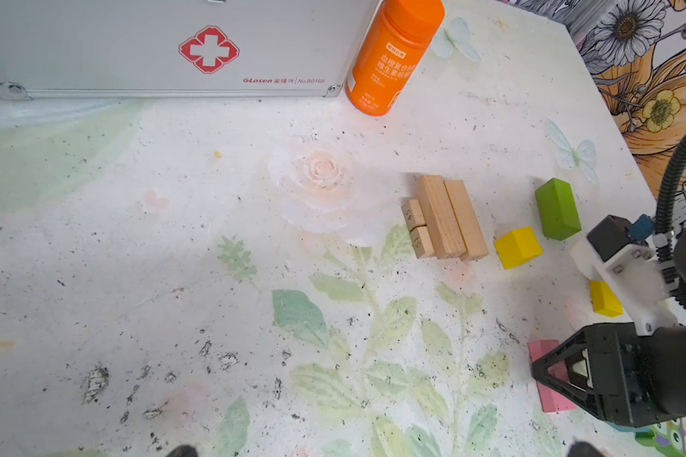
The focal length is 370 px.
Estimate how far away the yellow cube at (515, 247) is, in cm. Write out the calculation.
Actual span ≈ 4.0 cm
Endpoints: (499, 256), (536, 238)
Span in pixels = √((536 - 499)² + (256 - 238)²) = 41 px
Depth = focal length × actual span / span in pixels = 370 × 4.0 / 41 = 36.1 cm
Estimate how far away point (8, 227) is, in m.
0.222
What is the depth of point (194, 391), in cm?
23.2
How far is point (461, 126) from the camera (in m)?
0.454
